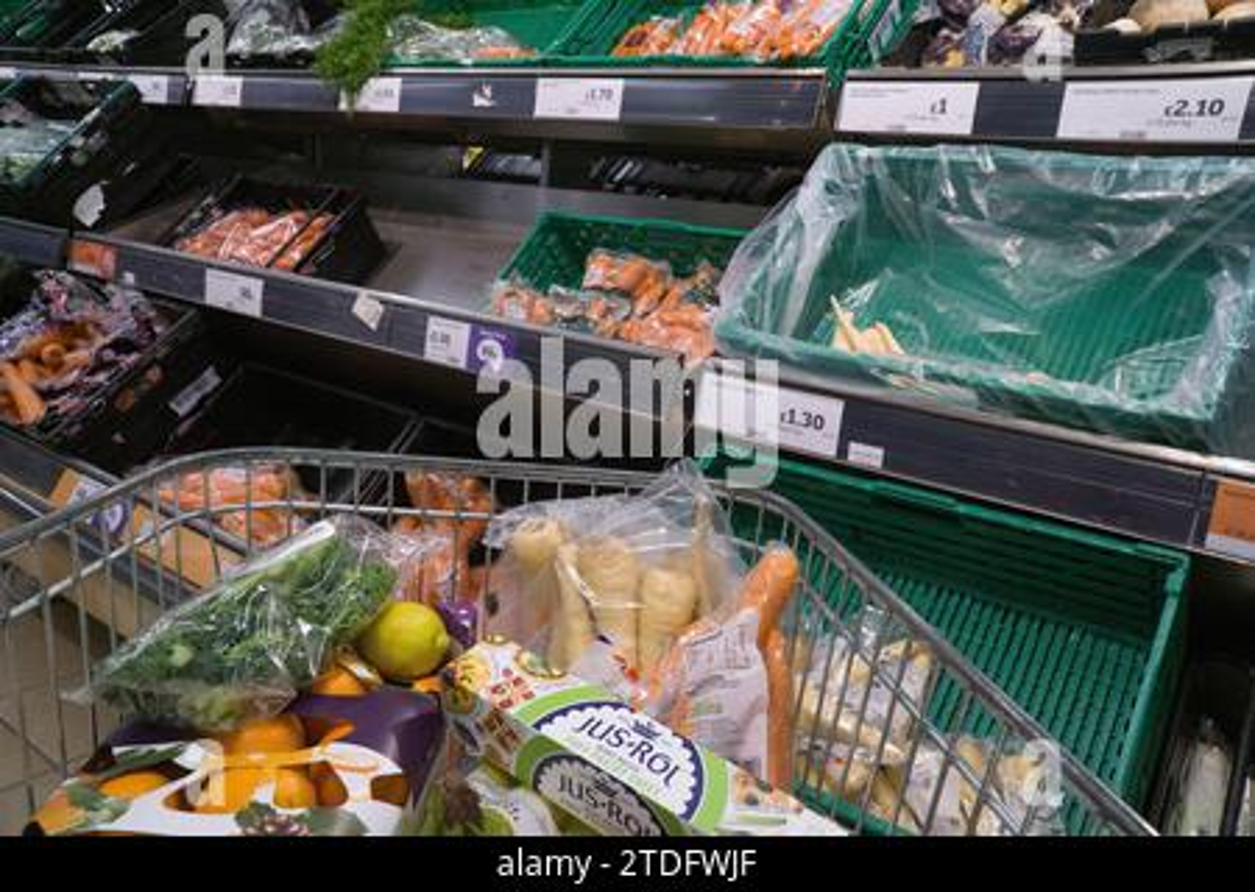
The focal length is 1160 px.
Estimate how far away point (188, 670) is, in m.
0.92
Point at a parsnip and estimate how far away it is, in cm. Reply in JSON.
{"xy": [614, 592], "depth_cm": 105.8}
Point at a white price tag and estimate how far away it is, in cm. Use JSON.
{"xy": [771, 413], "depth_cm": 122.0}
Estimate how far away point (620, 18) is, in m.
1.80
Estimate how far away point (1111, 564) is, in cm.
113.0
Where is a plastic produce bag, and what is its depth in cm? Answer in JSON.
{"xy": [255, 631], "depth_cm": 93.9}
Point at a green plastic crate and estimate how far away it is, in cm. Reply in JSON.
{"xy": [1019, 617], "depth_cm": 123.5}
